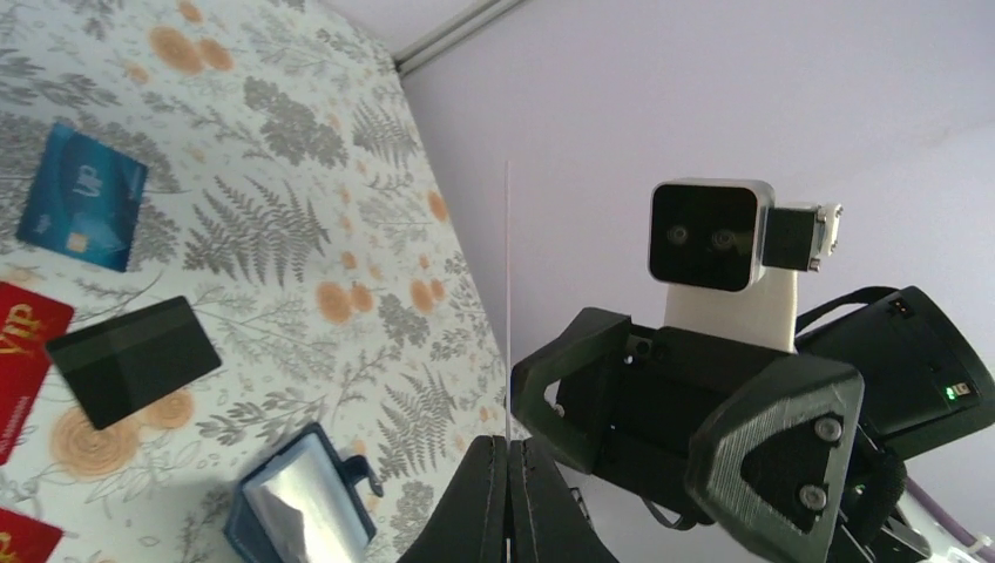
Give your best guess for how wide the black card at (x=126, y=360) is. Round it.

5 centimetres

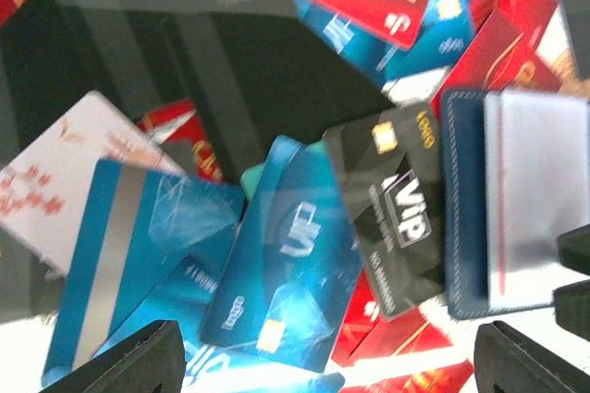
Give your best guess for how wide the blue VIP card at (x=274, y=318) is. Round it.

5 centimetres

